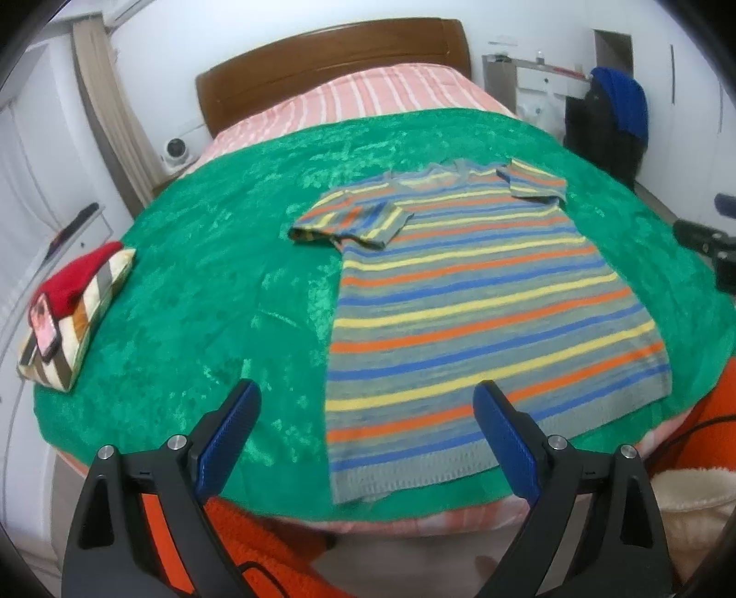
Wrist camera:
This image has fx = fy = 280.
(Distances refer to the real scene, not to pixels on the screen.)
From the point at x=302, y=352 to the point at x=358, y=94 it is 57.6 inches.
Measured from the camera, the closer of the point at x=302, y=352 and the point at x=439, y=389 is the point at x=439, y=389.
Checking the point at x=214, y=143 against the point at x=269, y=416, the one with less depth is the point at x=269, y=416.
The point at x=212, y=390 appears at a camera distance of 9.8 inches.
